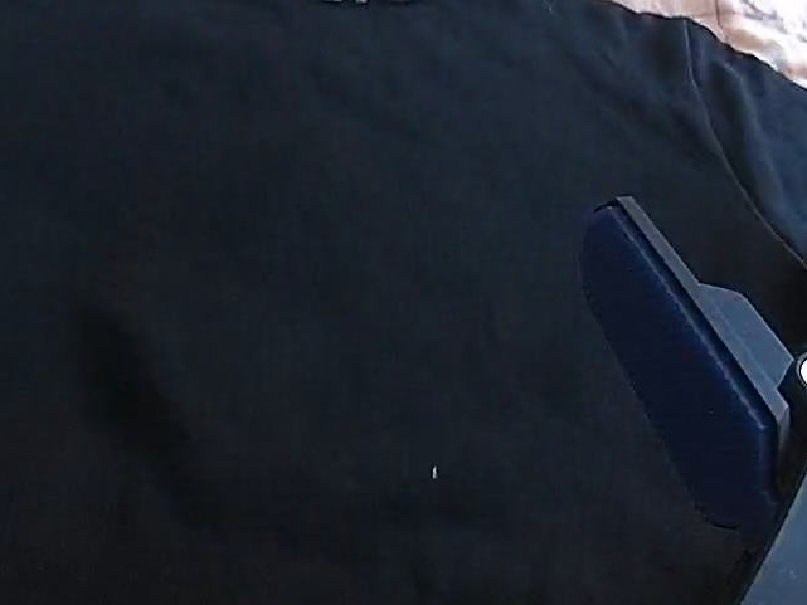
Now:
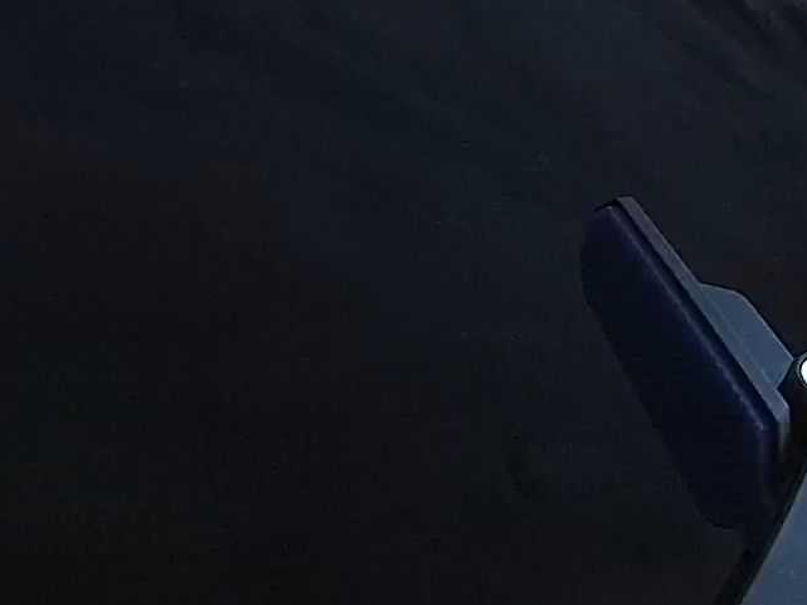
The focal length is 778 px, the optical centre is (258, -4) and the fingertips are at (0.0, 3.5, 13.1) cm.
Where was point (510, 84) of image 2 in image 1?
[496, 137]
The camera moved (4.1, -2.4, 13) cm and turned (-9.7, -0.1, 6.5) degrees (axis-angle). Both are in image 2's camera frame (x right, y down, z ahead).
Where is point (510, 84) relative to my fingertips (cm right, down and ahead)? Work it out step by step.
Match in image 1: (496, 137)
Lens distortion: small
Without the rotation = (496, 137) rotated by (9.7, 0.1, -6.5) degrees = (501, -23)
Disparity in y = -23 - 84 = -107 px
Pixels from centre = -23 - (-4) = -19 px
Depth = (focal length * move down - pixels from centre * move ahead) / disparity = (778 * (-2.4) - (-19) * 13) / (-107) = (-1867.2 - (-247)) / (-107) = -1620.2 / (-107) = 15.1 cm
Right of the camera ≈ 5.1 cm
Down from the camera ≈ 1.8 cm
From the fingertips = (right, down, depth) - fingertips = (5.1, 1.8, 15.1) - (0.0, 3.5, 13.1) = (5.1, -1.7, 2.0) cm
Between the fingers? no
